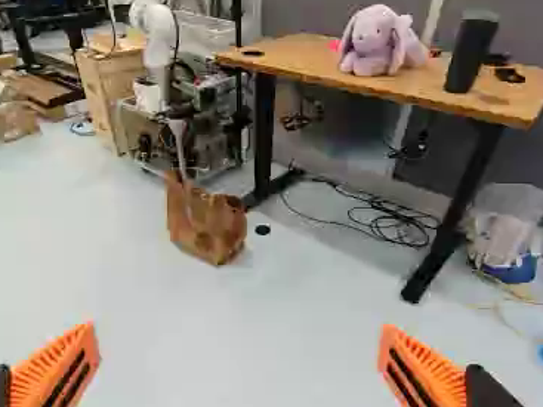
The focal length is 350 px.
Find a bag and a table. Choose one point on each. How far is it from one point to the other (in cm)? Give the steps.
Bag: pixel (207, 224), depth ≈ 140.3 cm
Table: pixel (311, 64), depth ≈ 121.2 cm
Difference across the image ≈ 65.1 cm
Depth difference = 140.3 - 121.2 = 19.1 cm
Straight-line distance = √(difference across the image² + depth difference²) = √(65.1² + 19.1²) = 67.8 cm
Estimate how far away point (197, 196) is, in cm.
136.6
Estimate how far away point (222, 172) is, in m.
2.057
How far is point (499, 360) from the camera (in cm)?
111.7
